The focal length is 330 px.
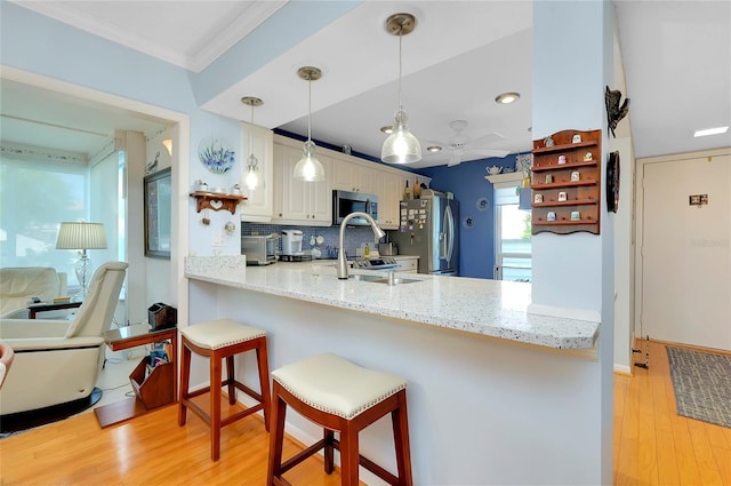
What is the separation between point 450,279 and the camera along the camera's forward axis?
2111 mm

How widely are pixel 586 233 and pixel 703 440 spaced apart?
2088 millimetres

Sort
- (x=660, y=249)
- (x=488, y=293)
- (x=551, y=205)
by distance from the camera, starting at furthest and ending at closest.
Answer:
(x=660, y=249) → (x=488, y=293) → (x=551, y=205)

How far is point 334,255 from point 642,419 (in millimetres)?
3418

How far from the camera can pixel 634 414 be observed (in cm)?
234

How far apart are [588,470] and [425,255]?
3.79 meters

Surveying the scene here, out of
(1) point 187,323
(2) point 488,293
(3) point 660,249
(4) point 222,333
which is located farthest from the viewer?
(3) point 660,249

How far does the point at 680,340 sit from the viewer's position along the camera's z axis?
12.8 feet

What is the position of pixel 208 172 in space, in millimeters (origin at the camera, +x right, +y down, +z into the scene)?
(-1235, -557, 2596)

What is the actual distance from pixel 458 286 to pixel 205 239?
1958 millimetres

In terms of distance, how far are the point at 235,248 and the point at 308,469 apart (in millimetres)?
1757

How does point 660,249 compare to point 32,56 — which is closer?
point 32,56

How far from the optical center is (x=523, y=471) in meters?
1.18

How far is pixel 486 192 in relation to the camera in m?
5.02

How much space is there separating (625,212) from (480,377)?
8.41 ft

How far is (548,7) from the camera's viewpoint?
1.14 m

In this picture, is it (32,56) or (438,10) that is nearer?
(438,10)

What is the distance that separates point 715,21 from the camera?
1.54 metres

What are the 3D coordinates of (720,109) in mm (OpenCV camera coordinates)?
(2732, -1030, 2543)

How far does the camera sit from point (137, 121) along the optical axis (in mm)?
3129

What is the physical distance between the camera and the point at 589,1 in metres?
1.08

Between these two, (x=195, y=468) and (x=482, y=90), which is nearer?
(x=195, y=468)

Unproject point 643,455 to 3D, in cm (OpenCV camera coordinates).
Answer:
(160, 122, 189)
